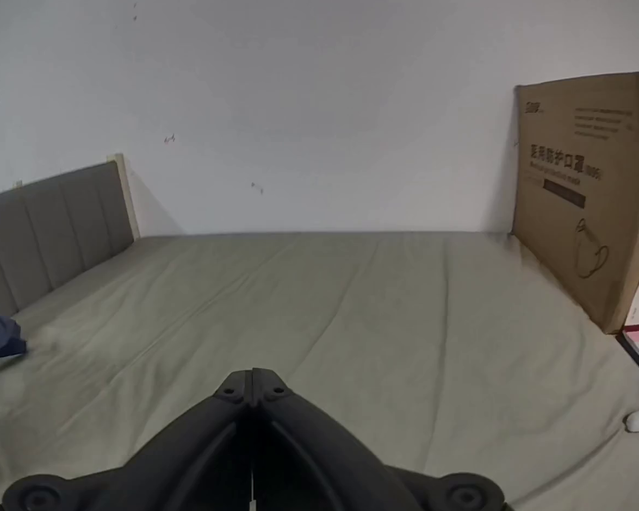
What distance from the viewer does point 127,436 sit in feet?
1.05

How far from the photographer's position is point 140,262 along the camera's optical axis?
35.67 inches

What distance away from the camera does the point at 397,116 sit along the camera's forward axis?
922 mm

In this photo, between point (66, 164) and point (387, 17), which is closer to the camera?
point (387, 17)

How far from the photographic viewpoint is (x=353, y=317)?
0.60 metres

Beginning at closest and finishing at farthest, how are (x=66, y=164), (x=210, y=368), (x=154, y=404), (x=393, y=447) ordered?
(x=393, y=447)
(x=154, y=404)
(x=210, y=368)
(x=66, y=164)

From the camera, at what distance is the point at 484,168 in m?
0.95

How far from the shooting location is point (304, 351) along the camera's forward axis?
510mm

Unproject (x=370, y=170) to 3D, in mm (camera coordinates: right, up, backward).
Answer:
(176, 278, -1001)

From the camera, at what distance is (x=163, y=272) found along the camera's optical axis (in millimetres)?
821

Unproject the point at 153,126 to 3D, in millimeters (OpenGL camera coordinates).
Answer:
(-627, 510, -1008)

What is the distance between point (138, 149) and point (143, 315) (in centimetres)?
79.6

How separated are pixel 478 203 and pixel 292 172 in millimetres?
662

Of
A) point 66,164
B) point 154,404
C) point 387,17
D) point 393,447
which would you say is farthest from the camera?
point 66,164

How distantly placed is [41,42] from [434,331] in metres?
2.00

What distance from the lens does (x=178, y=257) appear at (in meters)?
0.93

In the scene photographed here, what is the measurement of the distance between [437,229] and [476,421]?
787mm

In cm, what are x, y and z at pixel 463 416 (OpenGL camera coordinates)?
(20.6, -21.4, -36.5)

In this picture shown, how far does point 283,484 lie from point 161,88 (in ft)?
4.12

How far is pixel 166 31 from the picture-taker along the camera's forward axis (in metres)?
0.85

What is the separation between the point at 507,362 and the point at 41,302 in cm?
114.3

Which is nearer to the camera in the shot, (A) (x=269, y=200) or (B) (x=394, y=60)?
(B) (x=394, y=60)

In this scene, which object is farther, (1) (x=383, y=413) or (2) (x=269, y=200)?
(2) (x=269, y=200)
